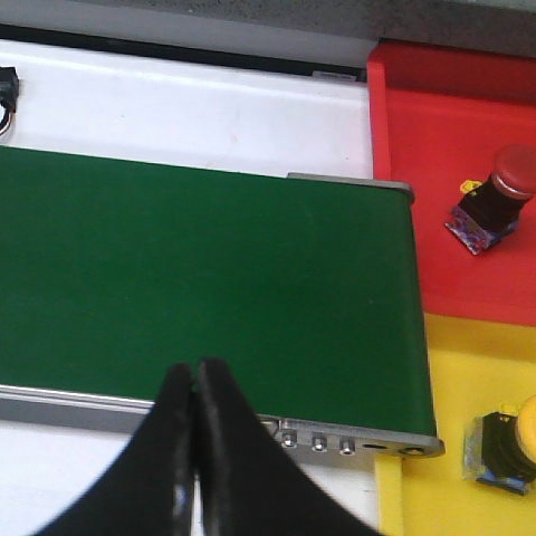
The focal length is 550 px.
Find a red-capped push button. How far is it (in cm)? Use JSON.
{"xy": [524, 168], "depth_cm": 34.4}
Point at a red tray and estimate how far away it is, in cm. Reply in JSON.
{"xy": [449, 106], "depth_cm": 47.5}
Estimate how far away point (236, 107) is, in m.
0.468
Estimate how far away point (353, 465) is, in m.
0.322
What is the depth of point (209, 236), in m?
0.319
